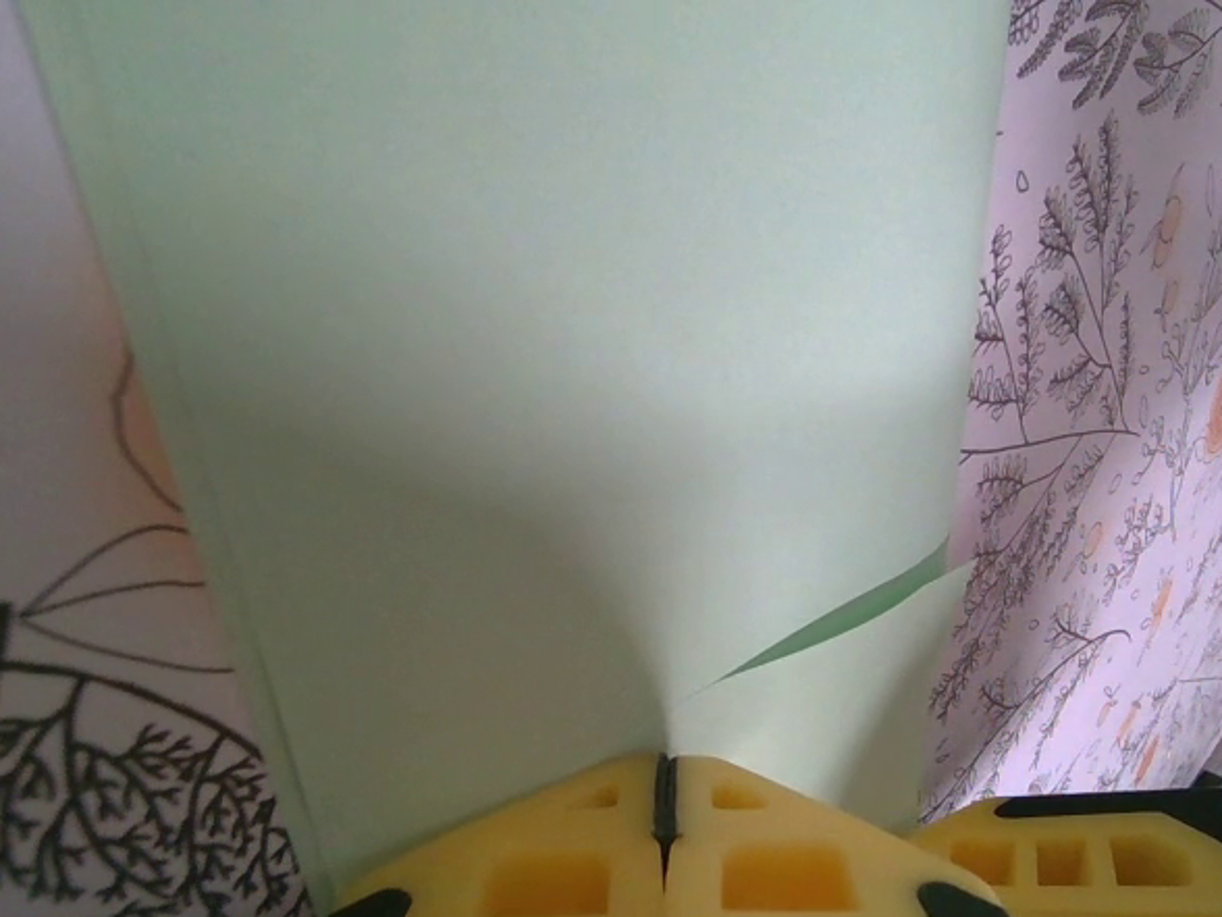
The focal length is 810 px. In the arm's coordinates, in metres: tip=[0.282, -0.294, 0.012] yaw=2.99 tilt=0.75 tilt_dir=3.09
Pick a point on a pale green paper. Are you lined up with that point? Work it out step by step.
Pale green paper: at (597, 375)
Spot straight below the gripper: (650, 789)
Offset right in the picture ≈ -0.006 m
Offset up in the picture ≈ 0.051 m
Picture right, in the arm's axes = (cos(yaw), sin(yaw)) = (cos(2.99), sin(2.99)) = (-0.989, 0.151)
Picture up, in the arm's axes = (-sin(yaw), cos(yaw)) = (-0.151, -0.989)
Move = offset right · picture right + offset up · picture up = -0.006 · (-0.989, 0.151) + 0.051 · (-0.151, -0.989) = (-0.002, -0.051) m
New position = tip + move = (0.282, -0.294) + (-0.002, -0.051) = (0.280, -0.345) m
Length of the move = √((-0.002)² + (-0.051)²) = 0.051 m
Lined up (within 0.02 m)? 0.051 ≥ 0.02, so no
